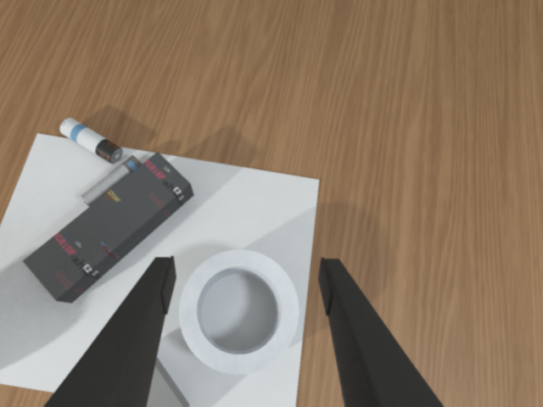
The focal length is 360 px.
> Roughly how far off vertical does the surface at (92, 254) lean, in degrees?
90 degrees
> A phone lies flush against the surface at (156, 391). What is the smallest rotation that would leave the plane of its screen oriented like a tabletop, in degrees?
0 degrees
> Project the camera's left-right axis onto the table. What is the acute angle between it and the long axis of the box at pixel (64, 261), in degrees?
46 degrees
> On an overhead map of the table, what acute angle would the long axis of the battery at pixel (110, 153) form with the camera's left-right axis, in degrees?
30 degrees
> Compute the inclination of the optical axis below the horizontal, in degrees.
70 degrees
